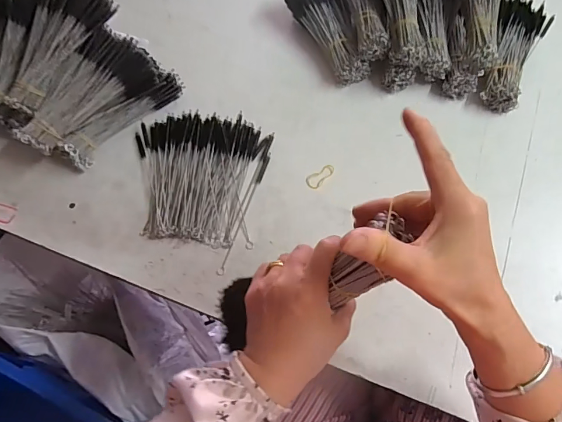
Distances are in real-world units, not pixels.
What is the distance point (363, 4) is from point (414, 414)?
1.995ft

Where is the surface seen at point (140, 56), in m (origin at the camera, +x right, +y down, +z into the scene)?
(-0.190, -0.212, 0.594)

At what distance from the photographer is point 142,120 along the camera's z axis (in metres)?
0.64

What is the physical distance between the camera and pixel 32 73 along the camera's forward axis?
587 mm

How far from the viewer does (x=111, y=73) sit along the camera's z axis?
591mm

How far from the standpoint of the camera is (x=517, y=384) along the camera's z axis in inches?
9.61

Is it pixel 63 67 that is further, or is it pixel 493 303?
pixel 63 67

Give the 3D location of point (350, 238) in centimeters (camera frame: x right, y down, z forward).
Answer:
(4.2, 1.7, 23.3)

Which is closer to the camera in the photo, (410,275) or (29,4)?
(410,275)

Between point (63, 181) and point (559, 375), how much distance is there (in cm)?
64.0

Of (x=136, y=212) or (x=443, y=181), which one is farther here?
(x=136, y=212)

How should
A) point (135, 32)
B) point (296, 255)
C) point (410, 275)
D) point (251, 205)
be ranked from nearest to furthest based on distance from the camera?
1. point (410, 275)
2. point (296, 255)
3. point (251, 205)
4. point (135, 32)

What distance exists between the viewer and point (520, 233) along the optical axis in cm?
51.6

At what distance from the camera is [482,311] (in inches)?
9.40

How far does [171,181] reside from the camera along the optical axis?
0.58 metres

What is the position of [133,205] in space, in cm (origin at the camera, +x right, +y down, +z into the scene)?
(-20.0, -0.5, 58.2)

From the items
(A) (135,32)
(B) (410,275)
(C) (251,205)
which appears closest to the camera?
(B) (410,275)

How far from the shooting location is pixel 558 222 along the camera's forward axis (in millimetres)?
520

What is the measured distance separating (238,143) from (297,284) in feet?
1.13

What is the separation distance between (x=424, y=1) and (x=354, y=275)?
0.55 m

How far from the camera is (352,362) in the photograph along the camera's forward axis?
1.480ft

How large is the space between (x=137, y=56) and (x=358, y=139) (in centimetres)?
33.1

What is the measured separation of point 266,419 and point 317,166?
382 millimetres
